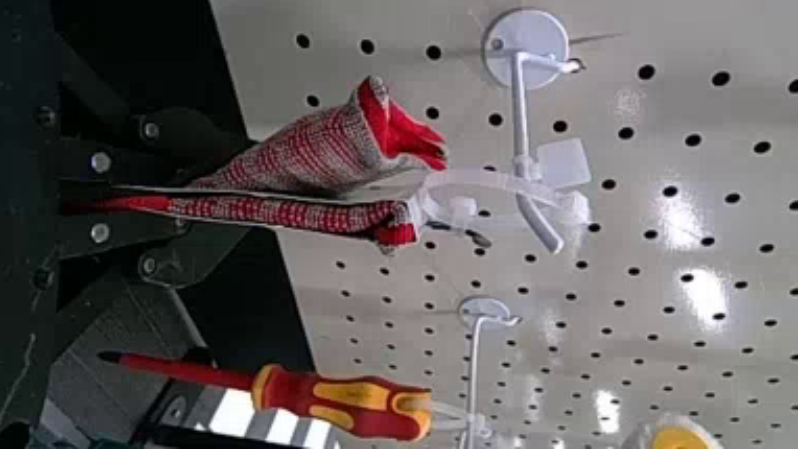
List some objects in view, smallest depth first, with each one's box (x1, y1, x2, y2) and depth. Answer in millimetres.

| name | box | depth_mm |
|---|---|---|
| white pegboard hook | [483, 8, 585, 253] | 184 |
| red yellow screwdriver | [98, 351, 430, 441] | 243 |
| gray metal object | [457, 297, 522, 449] | 300 |
| gray metal object | [159, 395, 188, 426] | 633 |

